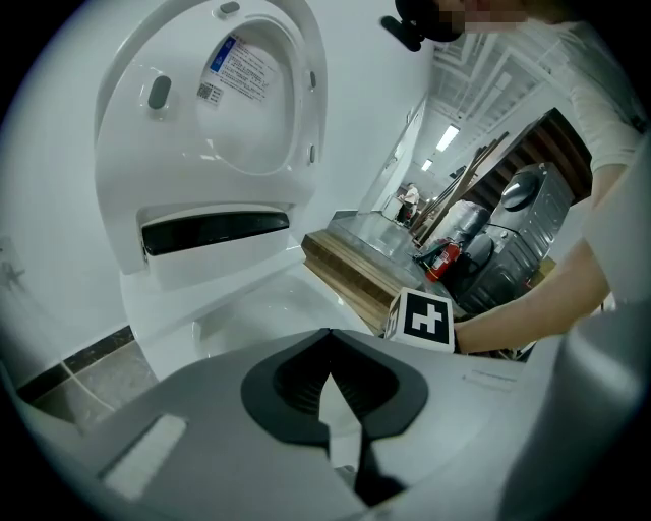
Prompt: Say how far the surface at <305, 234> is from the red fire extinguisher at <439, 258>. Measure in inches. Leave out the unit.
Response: 48.7

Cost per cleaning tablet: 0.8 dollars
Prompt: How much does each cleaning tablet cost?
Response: 0.8 dollars

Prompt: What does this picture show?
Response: A wide-angle view past a gripper shows a white toilet with its lid up, a person's arm by a black and white marker cube, and a cluttered room behind.

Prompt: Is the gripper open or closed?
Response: It looks closed, with the tips together

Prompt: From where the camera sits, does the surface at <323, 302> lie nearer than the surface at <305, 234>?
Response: Yes

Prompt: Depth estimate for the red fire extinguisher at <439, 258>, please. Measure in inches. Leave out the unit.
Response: 49.6

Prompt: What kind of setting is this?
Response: A toilet area opening onto a larger indoor room

